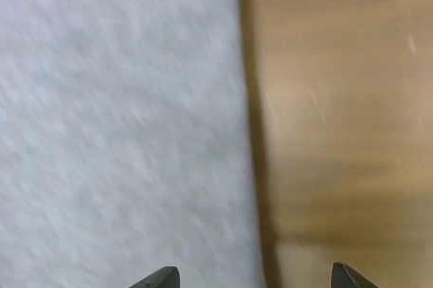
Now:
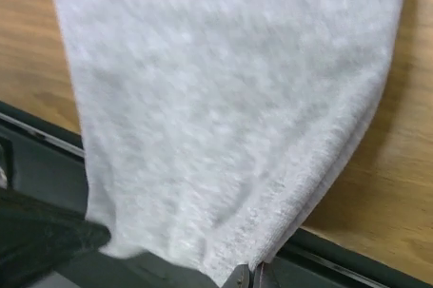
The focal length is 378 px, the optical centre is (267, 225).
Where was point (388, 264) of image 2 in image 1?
out of view
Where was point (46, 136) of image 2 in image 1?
out of view
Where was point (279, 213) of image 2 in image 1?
out of view
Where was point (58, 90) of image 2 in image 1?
out of view
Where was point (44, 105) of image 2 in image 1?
out of view
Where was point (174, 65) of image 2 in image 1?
out of view
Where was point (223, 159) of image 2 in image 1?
out of view
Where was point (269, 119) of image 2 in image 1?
out of view
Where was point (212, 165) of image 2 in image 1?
out of view
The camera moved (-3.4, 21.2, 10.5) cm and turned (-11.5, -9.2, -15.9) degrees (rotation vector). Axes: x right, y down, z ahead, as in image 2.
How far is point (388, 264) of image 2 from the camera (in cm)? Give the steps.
Match in image 1: out of view, so can't triangulate
Estimated depth ≈ 19.5 cm
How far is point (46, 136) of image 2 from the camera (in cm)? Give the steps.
Match in image 1: out of view, so can't triangulate
Estimated depth ≈ 30.9 cm
